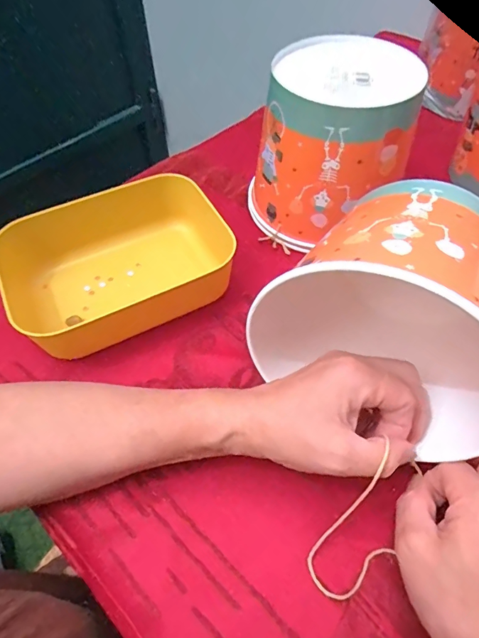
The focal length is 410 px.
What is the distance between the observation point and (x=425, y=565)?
0.737 ft

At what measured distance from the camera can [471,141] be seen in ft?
1.447

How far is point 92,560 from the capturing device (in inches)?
10.74

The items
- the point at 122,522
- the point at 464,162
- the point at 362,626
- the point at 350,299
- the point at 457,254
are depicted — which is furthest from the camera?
the point at 464,162

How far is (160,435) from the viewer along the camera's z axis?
0.260m

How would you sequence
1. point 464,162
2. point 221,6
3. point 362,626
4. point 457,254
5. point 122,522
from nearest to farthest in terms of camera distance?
point 457,254 → point 362,626 → point 122,522 → point 464,162 → point 221,6

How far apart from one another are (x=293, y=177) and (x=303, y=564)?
0.310 m

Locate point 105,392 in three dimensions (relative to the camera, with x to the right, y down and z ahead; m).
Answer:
(-0.092, 0.050, 0.279)

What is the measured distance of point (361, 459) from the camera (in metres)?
0.235

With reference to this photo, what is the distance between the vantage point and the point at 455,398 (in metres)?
0.288

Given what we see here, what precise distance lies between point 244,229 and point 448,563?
0.335 metres

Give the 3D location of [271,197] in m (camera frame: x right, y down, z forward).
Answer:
(0.032, -0.122, 0.410)

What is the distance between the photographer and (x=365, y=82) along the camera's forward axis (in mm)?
359

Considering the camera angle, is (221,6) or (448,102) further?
(221,6)

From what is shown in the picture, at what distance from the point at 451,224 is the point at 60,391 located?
27.2cm

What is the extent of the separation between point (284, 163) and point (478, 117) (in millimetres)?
222

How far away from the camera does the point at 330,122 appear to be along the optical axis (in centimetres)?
32.8

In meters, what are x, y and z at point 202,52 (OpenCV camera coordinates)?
(-0.113, -0.808, 1.238)

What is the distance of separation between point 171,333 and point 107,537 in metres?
0.164

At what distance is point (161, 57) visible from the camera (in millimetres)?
1198

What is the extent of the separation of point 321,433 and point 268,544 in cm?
9.2

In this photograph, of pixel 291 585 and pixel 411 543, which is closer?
pixel 411 543

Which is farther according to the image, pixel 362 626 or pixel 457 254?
pixel 362 626
